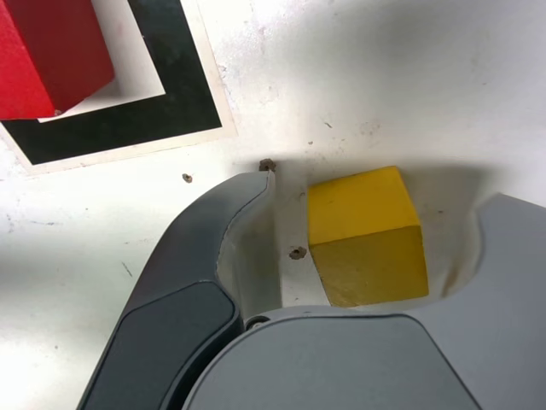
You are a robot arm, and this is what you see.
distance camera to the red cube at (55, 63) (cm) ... 10
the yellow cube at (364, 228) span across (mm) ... 39
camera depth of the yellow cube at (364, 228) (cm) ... 12
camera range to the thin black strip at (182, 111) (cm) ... 14
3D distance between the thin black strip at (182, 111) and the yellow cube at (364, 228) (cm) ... 9
